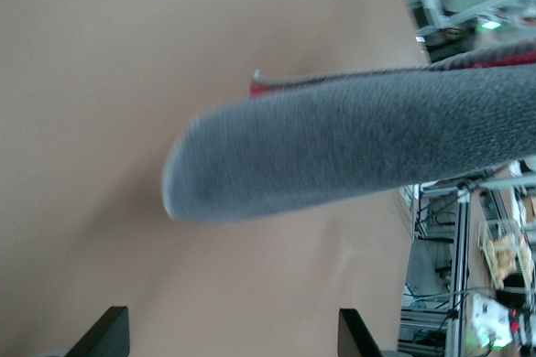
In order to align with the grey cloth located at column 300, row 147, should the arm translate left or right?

The answer is right.

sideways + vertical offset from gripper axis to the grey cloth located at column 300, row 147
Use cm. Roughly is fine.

It's 4 centimeters to the right and 8 centimeters up in the gripper's frame.

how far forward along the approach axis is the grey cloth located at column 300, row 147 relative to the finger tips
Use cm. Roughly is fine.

I'd say 7 centimeters.

